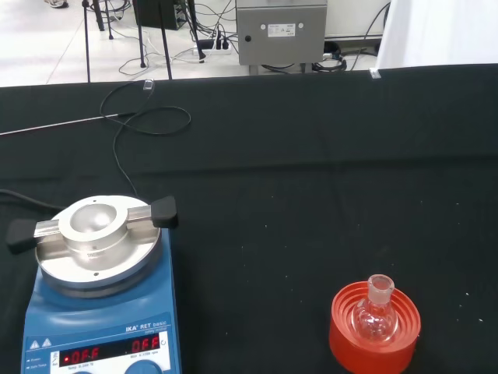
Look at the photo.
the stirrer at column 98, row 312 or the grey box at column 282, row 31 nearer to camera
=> I'd say the stirrer.
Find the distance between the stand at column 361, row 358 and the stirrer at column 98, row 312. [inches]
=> 11 in
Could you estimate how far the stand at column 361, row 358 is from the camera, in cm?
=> It's 50 cm away.
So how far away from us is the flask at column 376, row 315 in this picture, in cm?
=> Around 51 cm.
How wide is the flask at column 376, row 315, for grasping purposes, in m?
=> Somewhere near 0.04 m.
